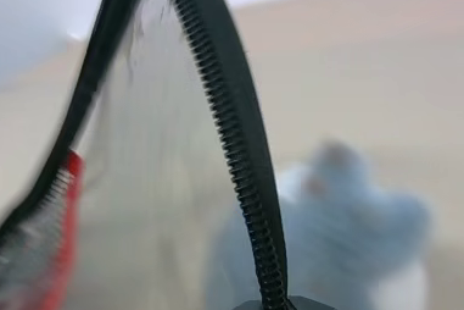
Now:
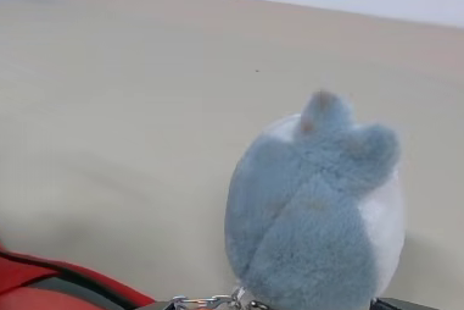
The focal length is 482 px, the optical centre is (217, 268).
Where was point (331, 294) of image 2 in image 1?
out of view
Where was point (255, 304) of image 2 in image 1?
out of view
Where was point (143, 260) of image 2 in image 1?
out of view
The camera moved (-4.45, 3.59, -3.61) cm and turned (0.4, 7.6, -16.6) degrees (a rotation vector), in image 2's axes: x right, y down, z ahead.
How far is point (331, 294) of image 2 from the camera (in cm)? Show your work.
In image 1: out of view, so can't triangulate
Estimated depth ~ 17.5 cm
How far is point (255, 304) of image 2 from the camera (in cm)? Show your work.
In image 1: out of view, so can't triangulate
Estimated depth ~ 20.1 cm
